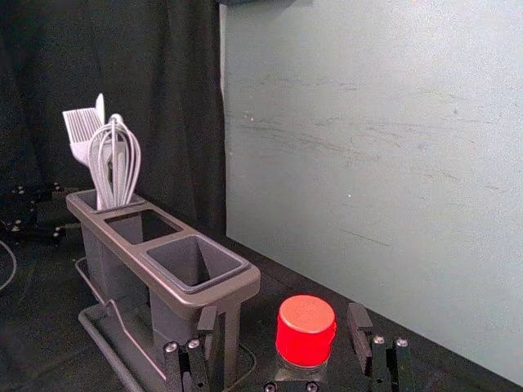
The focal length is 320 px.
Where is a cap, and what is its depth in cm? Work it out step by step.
Location: (306, 331)
Endpoints: (302, 367), (309, 295)
Size in the image = sqrt((309 - 302)**2 + (367 - 295)**2) = 72 px
Real size ~ 3.6 cm
Depth = focal length * real size / size in the image = 320 * 3.6 / 72 = 16.0 cm
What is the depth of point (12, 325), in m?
0.369
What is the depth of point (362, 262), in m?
0.761
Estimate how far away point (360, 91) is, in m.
0.671
